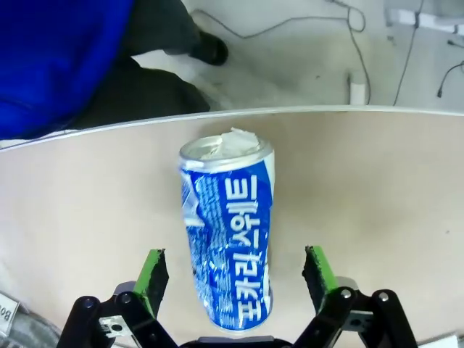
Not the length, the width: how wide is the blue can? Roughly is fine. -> 2 inches
